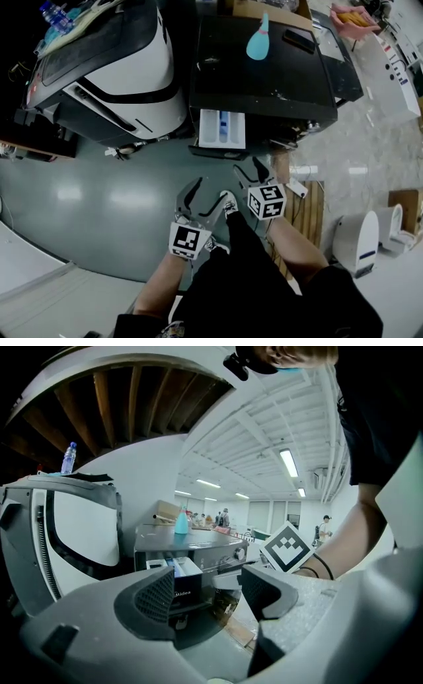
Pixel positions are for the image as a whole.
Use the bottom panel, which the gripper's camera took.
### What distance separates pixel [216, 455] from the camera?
2.54 meters

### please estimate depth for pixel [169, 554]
0.31 meters

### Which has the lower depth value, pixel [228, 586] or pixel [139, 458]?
pixel [228, 586]

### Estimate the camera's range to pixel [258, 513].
5.31 meters

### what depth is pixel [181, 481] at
4.43 meters

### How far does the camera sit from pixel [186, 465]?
3.23 meters

